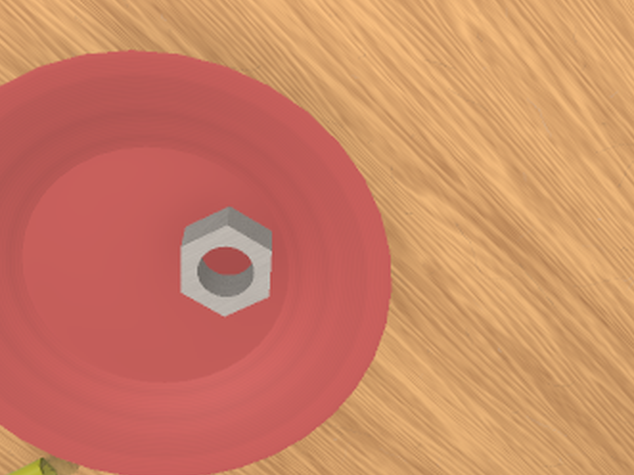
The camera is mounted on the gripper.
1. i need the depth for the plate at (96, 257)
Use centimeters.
Around 40.4 cm.
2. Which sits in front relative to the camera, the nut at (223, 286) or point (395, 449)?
That's the nut at (223, 286).
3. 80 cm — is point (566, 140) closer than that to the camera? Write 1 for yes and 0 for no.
1
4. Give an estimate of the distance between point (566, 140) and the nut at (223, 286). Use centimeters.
I'd say 16.2 cm.
